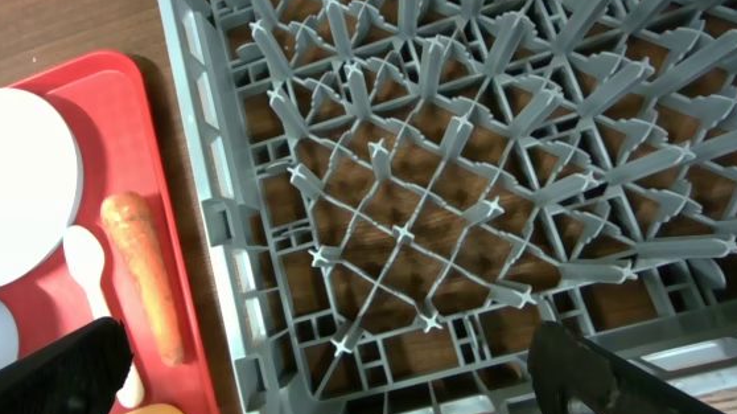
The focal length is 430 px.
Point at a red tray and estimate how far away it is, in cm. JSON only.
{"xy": [94, 89], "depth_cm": 40.4}
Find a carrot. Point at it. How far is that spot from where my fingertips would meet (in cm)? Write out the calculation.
Where the fingertips would meet: pixel (324, 340), depth ≈ 9.5 cm
Carrot: pixel (126, 212), depth ≈ 33.9 cm
Ahead = object depth - fingertip depth = 33.9 - 9.5 = 24.4 cm
Right of the fingertips ≈ -15.8 cm
Down from the fingertips ≈ -1.2 cm
Distance = √(ahead² + right² + down²) = √(24.4² + (-15.8)² + (-1.2)²) = 29.1 cm
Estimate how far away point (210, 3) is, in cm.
37.8
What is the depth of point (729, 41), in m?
0.239
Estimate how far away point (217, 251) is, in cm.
25.3
